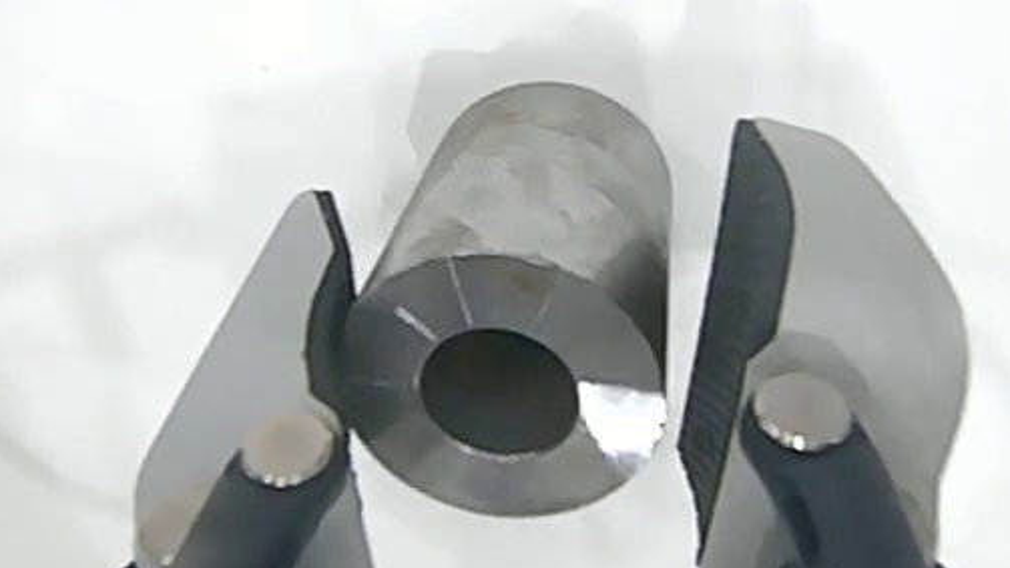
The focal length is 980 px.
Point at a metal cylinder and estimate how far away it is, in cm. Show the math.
Pixel: (509, 316)
Endpoints: (359, 295), (666, 302)
Size in pixels = √((666 − 359)² + (302 − 295)²) = 307 px
Real size ≈ 3.2 cm
Distance from the camera = focal length × real size ÷ size in pixels = 980 × 3.2 ÷ 307 = 10.2 cm
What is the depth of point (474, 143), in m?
0.131
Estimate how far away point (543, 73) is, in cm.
14.2
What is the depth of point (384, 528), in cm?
19.3
